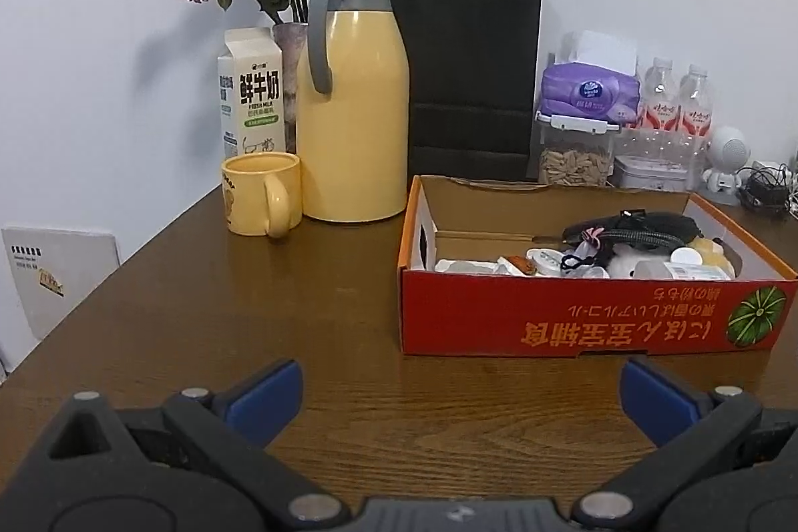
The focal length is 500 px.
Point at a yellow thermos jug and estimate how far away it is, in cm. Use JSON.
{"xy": [353, 92], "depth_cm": 52.9}
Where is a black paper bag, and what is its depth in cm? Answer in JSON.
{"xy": [467, 74], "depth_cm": 66.6}
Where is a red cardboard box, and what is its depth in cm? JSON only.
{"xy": [587, 323], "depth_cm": 35.0}
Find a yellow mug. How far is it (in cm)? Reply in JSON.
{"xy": [263, 191], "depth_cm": 51.3}
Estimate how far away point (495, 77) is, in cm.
66.4
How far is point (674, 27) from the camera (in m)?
0.730
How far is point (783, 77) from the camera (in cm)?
75.4
